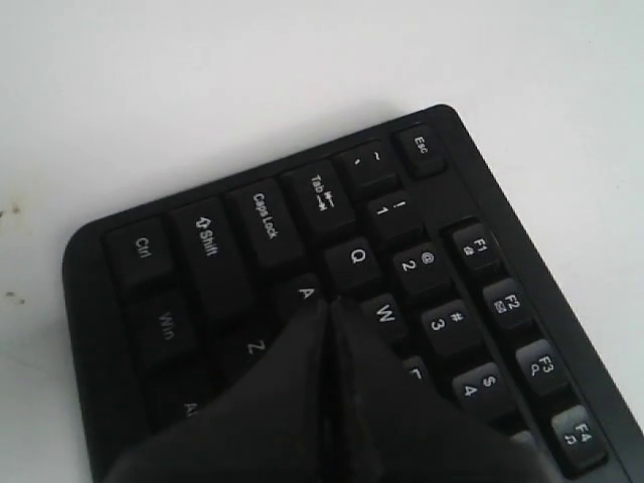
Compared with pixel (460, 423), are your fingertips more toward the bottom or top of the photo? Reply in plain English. The fingertips are nearer the top of the photo than pixel (460, 423).
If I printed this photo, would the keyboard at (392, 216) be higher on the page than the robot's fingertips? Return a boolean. True.
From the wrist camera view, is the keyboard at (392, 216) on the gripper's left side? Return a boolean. false
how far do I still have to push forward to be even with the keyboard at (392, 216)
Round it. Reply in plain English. Depth-wise, along the approach, the keyboard at (392, 216) lies in front of the fingers by 5 centimetres.
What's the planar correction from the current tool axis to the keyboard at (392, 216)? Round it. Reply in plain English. The alignment correction needed for the keyboard at (392, 216) in the tool frame is 2 centimetres to the right and 2 centimetres up.
